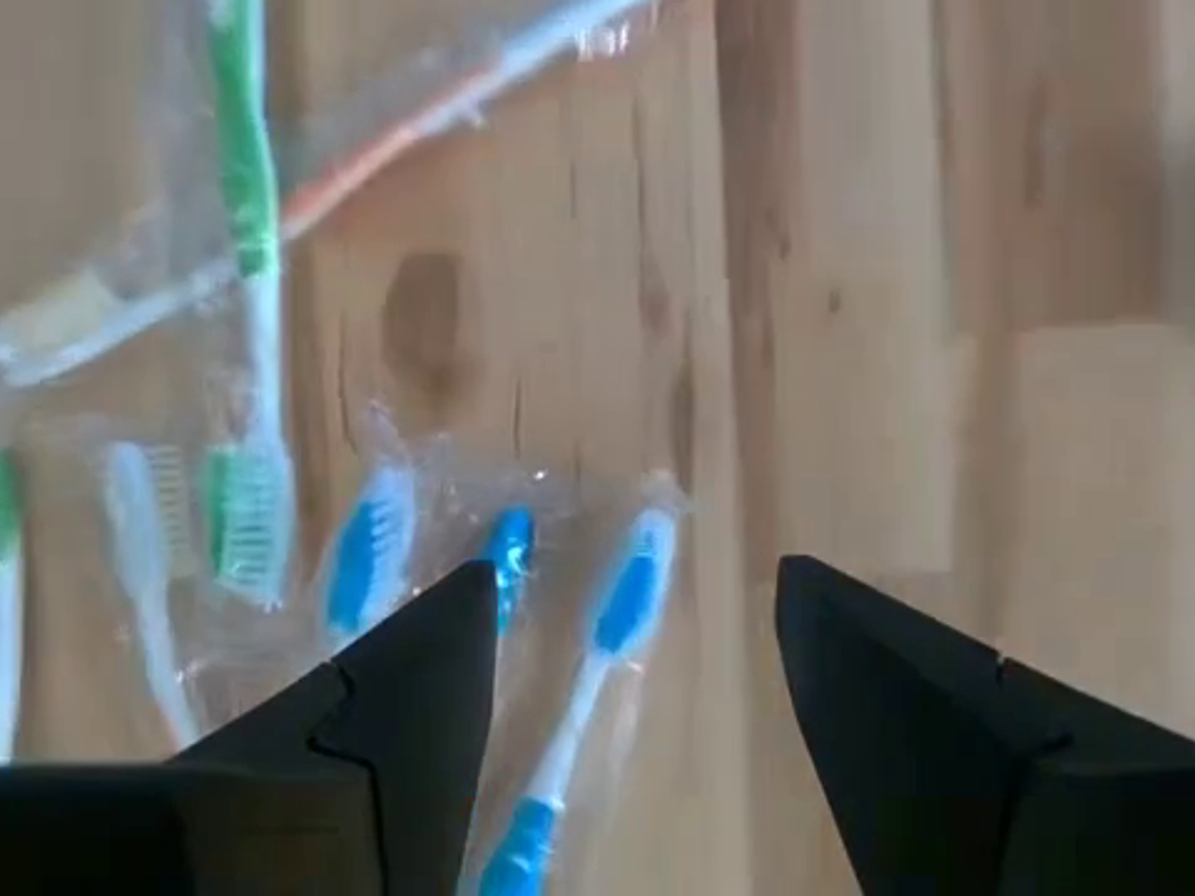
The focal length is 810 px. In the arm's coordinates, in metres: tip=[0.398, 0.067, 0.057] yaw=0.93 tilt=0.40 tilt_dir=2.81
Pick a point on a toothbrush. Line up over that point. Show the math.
Toothbrush: pixel (633, 598)
Spot straight below the gripper: (661, 541)
Gap right in the image ≈ -0.006 m
Gap up in the image ≈ -0.012 m
Image right, in the arm's axes = (cos(yaw), sin(yaw)) = (cos(0.93), sin(0.93)) = (0.598, 0.802)
Image up, in the arm's axes = (-sin(yaw), cos(yaw)) = (-0.802, 0.598)
Move = gap right * image right + gap up * image up = -0.006 * (0.598, 0.802) + (-0.012) * (-0.802, 0.598) = (0.006, -0.012) m
Target = tip + move = (0.398, 0.067) + (0.006, -0.012) = (0.404, 0.055) m
Length of the move = sqrt(0.006^2 + (-0.012)^2) = 0.013 m
Already lined up (within 0.02 m)? 0.013 < 0.02, so yes
